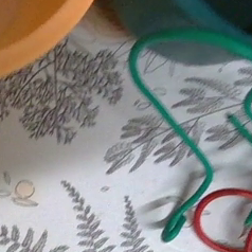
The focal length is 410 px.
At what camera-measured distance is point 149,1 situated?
12.9cm

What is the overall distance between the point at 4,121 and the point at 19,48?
67 millimetres

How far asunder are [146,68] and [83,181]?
0.185 feet

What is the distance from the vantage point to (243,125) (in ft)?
0.65

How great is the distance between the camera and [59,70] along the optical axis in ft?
0.56

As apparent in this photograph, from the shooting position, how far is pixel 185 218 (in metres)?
0.18

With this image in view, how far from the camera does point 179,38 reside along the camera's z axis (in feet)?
0.41

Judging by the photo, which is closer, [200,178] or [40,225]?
[40,225]

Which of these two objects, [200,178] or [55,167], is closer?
[55,167]

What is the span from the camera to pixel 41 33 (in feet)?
0.34

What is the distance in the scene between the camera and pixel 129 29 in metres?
0.16

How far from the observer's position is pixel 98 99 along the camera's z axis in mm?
174

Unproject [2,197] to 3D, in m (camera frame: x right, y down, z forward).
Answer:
(-0.049, 0.028, 0.159)

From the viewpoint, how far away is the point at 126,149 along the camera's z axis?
17.7cm

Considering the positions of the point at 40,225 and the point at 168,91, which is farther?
the point at 168,91

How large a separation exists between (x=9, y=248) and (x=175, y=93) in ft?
0.32

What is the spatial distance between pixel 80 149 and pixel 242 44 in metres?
0.08

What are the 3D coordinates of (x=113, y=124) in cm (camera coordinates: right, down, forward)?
(-0.5, -0.1, 17.6)

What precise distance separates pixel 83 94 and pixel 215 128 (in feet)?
0.21

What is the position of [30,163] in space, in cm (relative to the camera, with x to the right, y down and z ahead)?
(-3.9, 1.5, 16.4)

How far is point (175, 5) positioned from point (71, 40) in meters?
0.07
